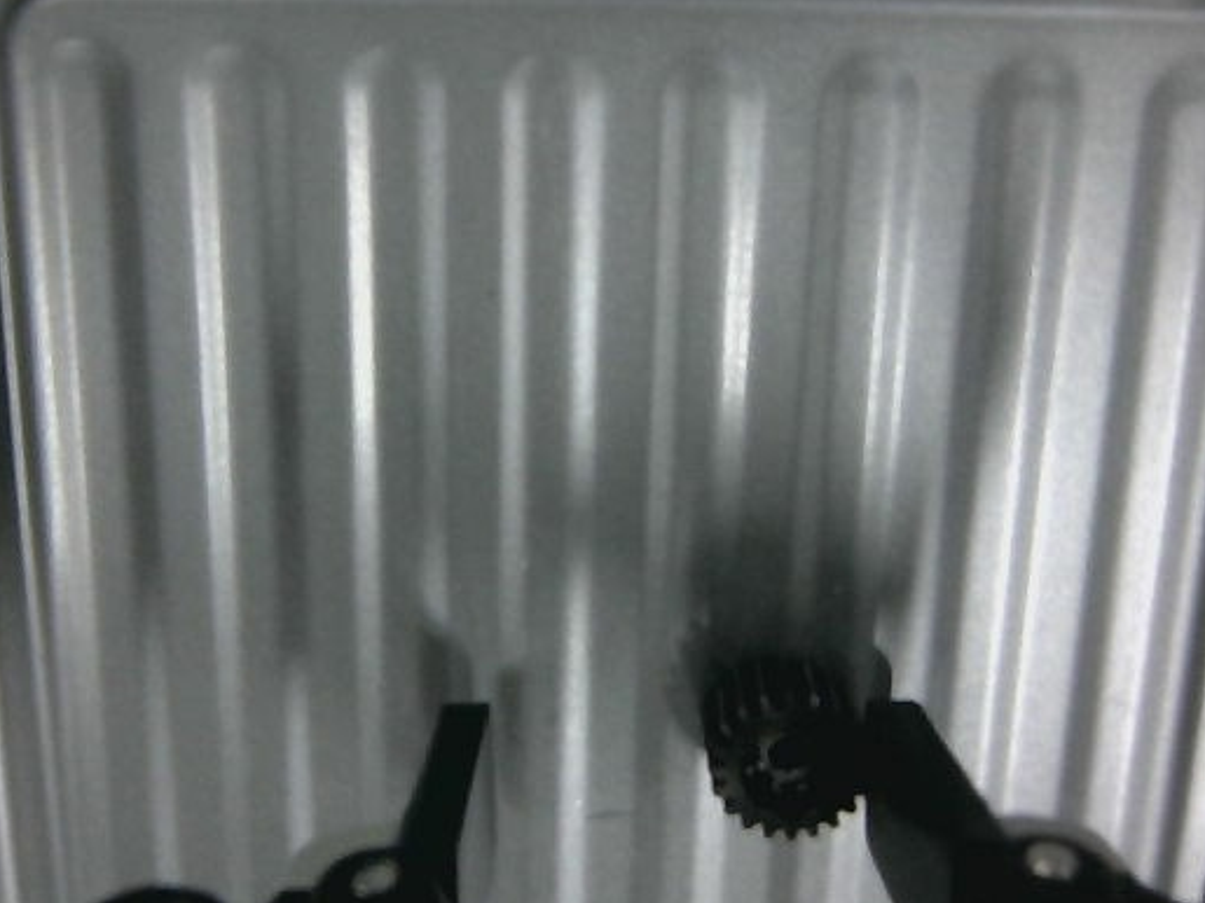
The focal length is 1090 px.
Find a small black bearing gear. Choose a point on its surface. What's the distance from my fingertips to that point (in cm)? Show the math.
Where the fingertips would meet: at (676, 761), depth ~ 16.0 cm
Small black bearing gear: at (782, 731), depth ~ 14.2 cm
Forward = object depth - fingertip depth = 14.2 - 16.0 = -1.8 cm
Right of the fingertips ~ 1.2 cm
Down from the fingertips ~ -1.0 cm
Straight-line distance = sqrt(forward**2 + right**2 + down**2) = sqrt((-1.8)**2 + 1.2**2 + (-1.0)**2) = 2.4 cm
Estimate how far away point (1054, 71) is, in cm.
13.6
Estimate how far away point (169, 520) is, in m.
0.152
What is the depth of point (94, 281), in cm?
14.6
